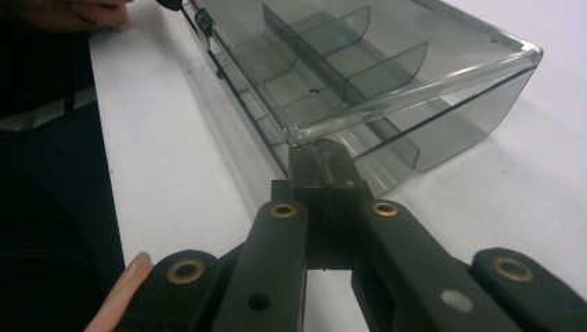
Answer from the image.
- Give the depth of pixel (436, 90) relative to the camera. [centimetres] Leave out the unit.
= 13.2
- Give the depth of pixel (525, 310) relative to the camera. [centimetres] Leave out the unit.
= 4.8
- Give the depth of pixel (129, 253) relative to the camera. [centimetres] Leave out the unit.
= 14.9
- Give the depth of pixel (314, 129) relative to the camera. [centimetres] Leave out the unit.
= 10.3
